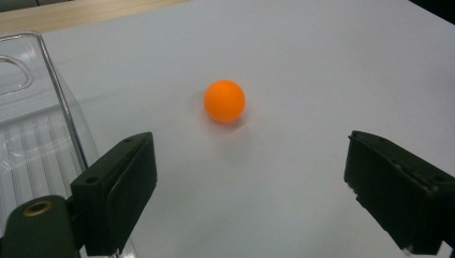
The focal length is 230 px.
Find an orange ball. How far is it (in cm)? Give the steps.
Pixel: (223, 95)
Endpoints: (224, 80), (224, 122)
Size in the image = 122 − 80 = 42 px
Actual size ≈ 3.8 cm
Depth = focal length × actual size ÷ size in the image = 230 × 3.8 ÷ 42 = 20.8 cm
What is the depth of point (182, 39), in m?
0.296
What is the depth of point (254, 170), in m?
0.207
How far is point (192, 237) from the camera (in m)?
0.171
